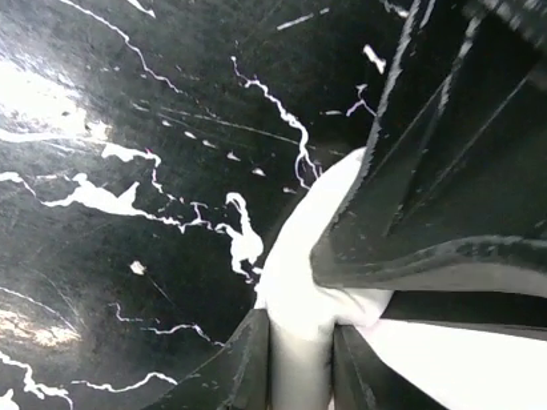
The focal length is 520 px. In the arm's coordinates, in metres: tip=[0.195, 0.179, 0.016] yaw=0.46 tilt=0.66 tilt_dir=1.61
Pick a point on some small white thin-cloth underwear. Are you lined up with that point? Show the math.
Small white thin-cloth underwear: pixel (481, 374)
Spot straight below the gripper: (301, 329)
Error right in the image: about 0.059 m
Error up in the image: about -0.023 m
Image right, in the arm's axes = (cos(yaw), sin(yaw)) = (cos(0.46), sin(0.46)) = (0.896, 0.444)
Image up, in the arm's axes = (-sin(yaw), cos(yaw)) = (-0.444, 0.896)
Move = error right * image right + error up * image up = 0.059 * (0.896, 0.444) + (-0.023) * (-0.444, 0.896) = (0.063, 0.006) m
Goal = tip + move = (0.195, 0.179) + (0.063, 0.006) = (0.258, 0.185) m
Length of the move = sqrt(0.063^2 + 0.006^2) = 0.063 m
Lined up (within 0.02 m)? 0.063 >= 0.02, so no
